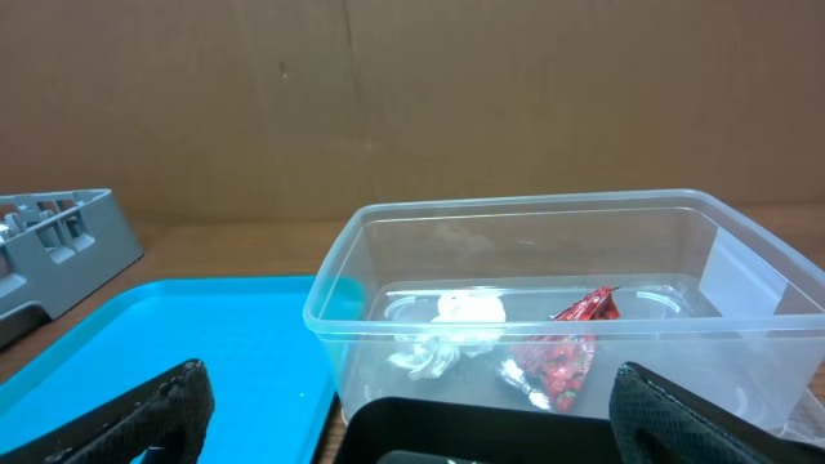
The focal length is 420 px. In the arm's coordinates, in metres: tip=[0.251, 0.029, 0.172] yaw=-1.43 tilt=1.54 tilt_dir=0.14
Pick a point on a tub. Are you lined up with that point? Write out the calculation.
Tub: at (566, 279)
Going straight down, the gripper lands: below the image
Gap right in the image ≈ 0.142 m
Gap up in the image ≈ 0.288 m
Image right, in the arm's axes = (cos(yaw), sin(yaw)) = (cos(-1.43), sin(-1.43)) = (0.140, -0.990)
Image up, in the arm's axes = (-sin(yaw), cos(yaw)) = (0.990, 0.140)
Move = gap right · image right + gap up · image up = 0.142 · (0.140, -0.990) + 0.288 · (0.990, 0.140) = (0.305, -0.100) m
Goal = tip + move = (0.251, 0.029) + (0.305, -0.100) = (0.556, -0.071) m
Length of the move = √(0.305² + (-0.100)²) = 0.321 m
Lined up (within 0.02 m)? 0.321 ≥ 0.02, so no
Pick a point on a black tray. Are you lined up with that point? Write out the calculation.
Black tray: at (517, 432)
Going straight down, the gripper lands: below the image
Gap right in the image ≈ 0.051 m
Gap up in the image ≈ 0.105 m
Image right, in the arm's axes = (cos(yaw), sin(yaw)) = (cos(-1.43), sin(-1.43)) = (0.140, -0.990)
Image up, in the arm's axes = (-sin(yaw), cos(yaw)) = (0.990, 0.140)
Move = gap right · image right + gap up · image up = 0.051 · (0.140, -0.990) + 0.105 · (0.990, 0.140) = (0.111, -0.036) m
Goal = tip + move = (0.251, 0.029) + (0.111, -0.036) = (0.362, -0.007) m
Length of the move = √(0.111² + (-0.036)²) = 0.117 m
Lined up (within 0.02 m)? 0.117 ≥ 0.02, so no
